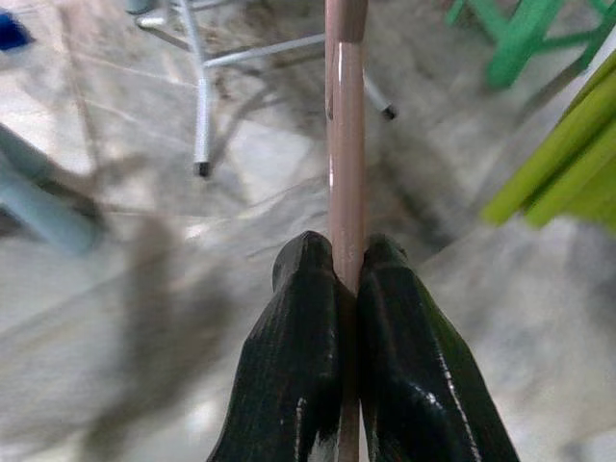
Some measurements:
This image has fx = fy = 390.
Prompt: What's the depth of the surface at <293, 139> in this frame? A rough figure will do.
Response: 36 in

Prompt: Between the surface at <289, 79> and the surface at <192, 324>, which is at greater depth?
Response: the surface at <289, 79>

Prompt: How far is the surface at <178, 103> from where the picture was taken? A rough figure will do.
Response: 38 in

